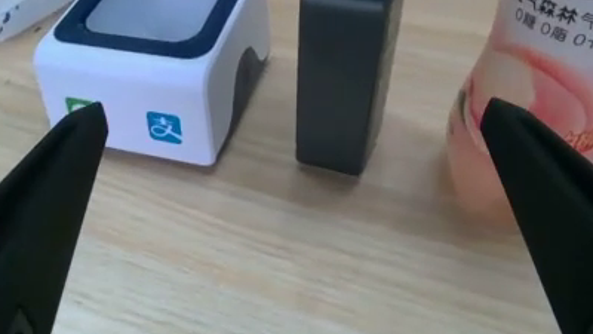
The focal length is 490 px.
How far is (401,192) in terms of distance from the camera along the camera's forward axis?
24.8 centimetres

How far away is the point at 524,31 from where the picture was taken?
0.17 meters

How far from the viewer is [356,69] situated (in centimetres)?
19.3

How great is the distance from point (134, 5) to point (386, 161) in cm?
15.6

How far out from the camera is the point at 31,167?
8.9 centimetres

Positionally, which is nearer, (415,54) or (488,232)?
(488,232)

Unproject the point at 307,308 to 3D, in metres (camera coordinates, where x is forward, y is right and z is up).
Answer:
(0.210, 0.004, -0.059)

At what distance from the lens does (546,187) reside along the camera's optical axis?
0.10 meters

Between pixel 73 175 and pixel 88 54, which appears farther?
pixel 88 54

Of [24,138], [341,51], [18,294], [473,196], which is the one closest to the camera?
[18,294]

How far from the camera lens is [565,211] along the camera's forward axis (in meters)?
0.09

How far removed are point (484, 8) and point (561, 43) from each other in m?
0.22

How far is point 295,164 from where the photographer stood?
0.26 meters

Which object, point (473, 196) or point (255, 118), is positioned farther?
point (255, 118)

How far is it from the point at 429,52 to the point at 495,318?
18.1 cm

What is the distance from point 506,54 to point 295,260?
0.12m

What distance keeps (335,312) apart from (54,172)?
5.78 inches

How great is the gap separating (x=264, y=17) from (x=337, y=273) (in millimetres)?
154

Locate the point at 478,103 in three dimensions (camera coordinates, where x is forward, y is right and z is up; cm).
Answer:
(20.3, 7.4, 2.6)

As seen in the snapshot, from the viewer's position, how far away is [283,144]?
26.8cm

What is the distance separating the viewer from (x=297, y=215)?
239 mm

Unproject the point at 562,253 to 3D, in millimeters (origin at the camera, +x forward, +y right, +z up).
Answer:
(94, 49, -16)

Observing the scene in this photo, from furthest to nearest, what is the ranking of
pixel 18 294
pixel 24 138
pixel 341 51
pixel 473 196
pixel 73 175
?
pixel 24 138
pixel 473 196
pixel 341 51
pixel 73 175
pixel 18 294
